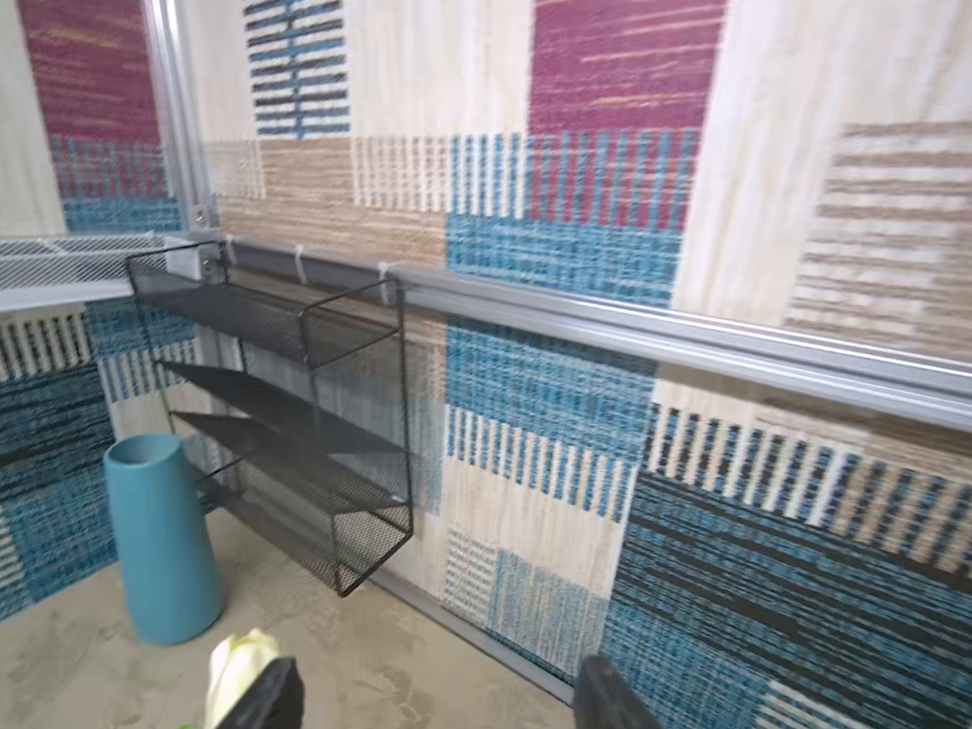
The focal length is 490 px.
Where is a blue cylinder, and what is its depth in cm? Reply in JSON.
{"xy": [173, 588], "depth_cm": 53.0}
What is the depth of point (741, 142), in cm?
31.9
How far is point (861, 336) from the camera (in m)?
0.32
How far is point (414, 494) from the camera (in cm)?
62.5
